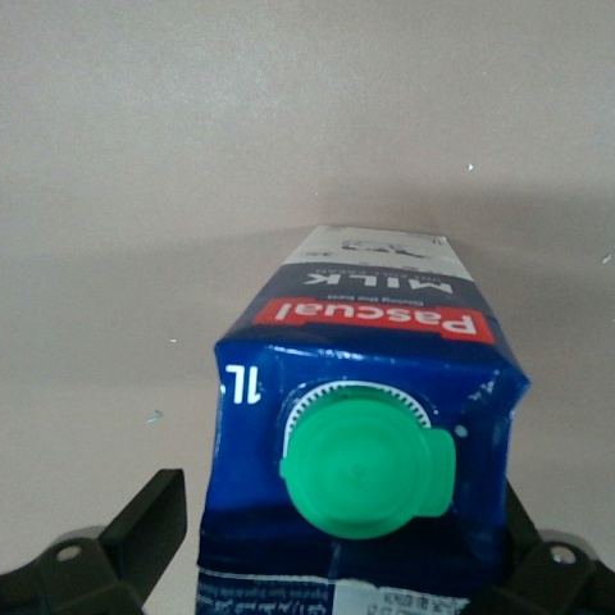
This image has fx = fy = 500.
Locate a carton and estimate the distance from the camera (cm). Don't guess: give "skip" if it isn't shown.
x=372, y=346, 10.8 centimetres
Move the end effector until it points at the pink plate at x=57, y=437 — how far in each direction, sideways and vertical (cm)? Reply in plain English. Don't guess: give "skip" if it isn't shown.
skip
